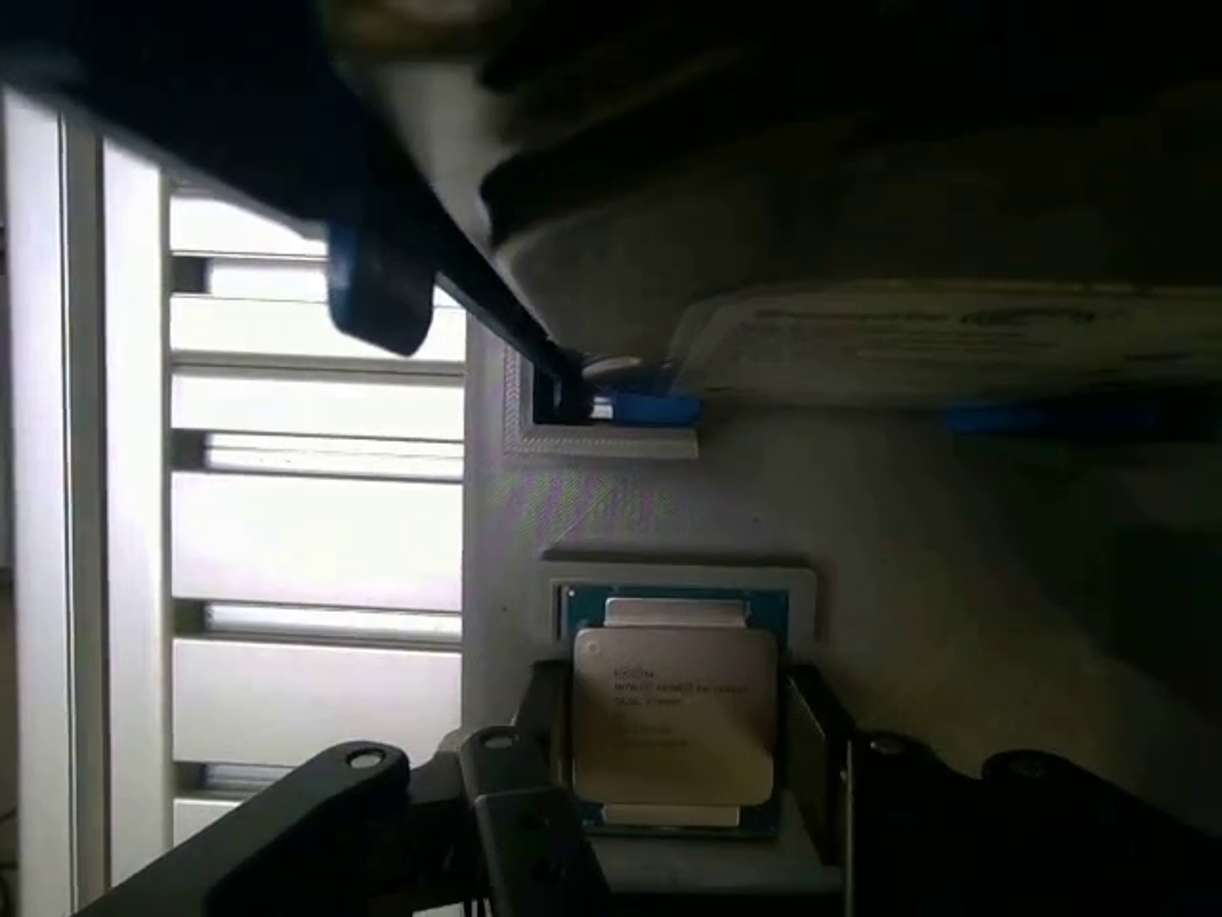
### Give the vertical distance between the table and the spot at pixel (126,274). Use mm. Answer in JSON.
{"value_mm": 0}

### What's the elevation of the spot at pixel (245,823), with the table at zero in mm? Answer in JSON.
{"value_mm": 87}

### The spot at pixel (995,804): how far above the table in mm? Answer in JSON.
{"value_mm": 74}

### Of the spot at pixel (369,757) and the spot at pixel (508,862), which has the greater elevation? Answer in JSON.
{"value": "spot at pixel (508,862)"}

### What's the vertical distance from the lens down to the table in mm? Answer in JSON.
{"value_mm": 165}

